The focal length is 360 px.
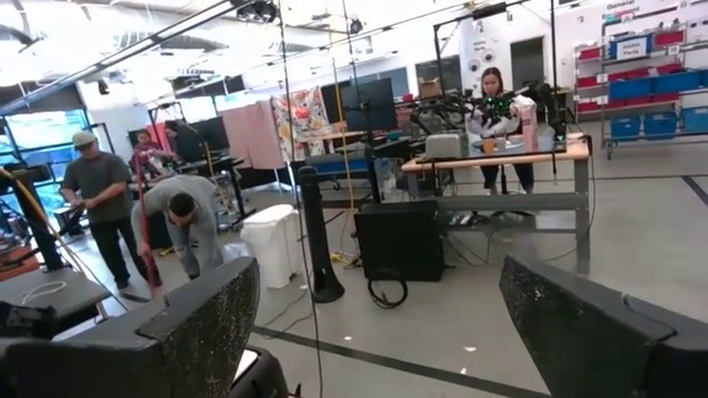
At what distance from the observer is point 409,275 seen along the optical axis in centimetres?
264.9

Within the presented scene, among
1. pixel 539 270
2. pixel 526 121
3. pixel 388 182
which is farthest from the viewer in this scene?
pixel 388 182

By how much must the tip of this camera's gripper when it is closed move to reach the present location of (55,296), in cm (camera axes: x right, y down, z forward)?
(-88.0, 26.3, 93.9)

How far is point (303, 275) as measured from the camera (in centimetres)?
315.6

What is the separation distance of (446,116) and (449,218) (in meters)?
0.982

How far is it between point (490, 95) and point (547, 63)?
189.9cm

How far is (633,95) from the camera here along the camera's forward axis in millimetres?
4486

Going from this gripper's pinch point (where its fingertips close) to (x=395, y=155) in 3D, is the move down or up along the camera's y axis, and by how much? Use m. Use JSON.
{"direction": "up", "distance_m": 0.412}

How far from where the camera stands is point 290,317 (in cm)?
253.6

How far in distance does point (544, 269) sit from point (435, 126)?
318.6 centimetres

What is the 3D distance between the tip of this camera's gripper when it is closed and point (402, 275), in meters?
2.632

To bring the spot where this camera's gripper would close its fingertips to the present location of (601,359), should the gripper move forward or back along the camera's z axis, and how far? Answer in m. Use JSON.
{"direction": "back", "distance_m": 0.038}

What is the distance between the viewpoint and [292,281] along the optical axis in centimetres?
310.4

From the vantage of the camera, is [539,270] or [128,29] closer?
[539,270]

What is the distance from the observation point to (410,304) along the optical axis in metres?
2.408

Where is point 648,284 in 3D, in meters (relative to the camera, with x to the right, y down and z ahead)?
(1.781, 0.497, 2.119)

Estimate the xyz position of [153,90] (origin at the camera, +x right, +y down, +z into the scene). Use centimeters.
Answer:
(-268.1, -151.4, 483.9)

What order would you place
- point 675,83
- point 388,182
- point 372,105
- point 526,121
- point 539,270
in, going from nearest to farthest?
point 539,270, point 526,121, point 372,105, point 388,182, point 675,83

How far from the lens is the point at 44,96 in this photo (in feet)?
14.870

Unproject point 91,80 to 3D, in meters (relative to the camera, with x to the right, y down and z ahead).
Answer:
(-3.384, -1.585, 4.634)

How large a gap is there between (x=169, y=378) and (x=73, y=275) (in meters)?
1.480

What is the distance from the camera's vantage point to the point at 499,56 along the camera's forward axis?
4.256 meters

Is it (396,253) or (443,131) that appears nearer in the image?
(396,253)

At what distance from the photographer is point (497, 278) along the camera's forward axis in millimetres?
2517

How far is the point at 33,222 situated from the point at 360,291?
1983mm

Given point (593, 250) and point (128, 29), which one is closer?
point (593, 250)

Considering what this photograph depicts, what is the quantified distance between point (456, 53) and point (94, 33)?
425.5 centimetres
